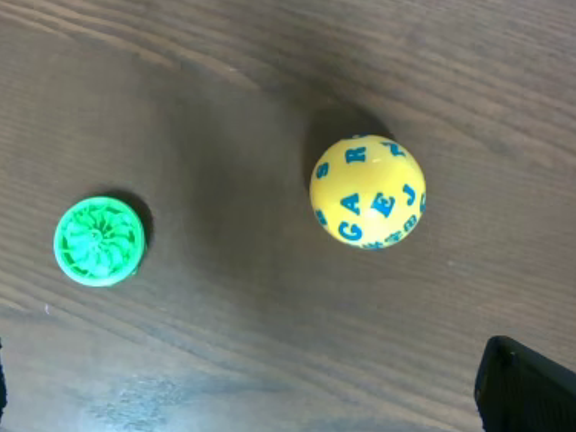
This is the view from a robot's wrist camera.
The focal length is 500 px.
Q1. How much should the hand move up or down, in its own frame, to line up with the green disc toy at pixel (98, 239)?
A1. Down by 3.2 inches.

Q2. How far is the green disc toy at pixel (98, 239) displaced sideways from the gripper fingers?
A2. Left by 3.0 inches.

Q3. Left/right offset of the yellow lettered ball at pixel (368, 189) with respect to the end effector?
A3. Right by 2.8 inches.

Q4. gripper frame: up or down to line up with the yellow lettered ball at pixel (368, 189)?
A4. Down.

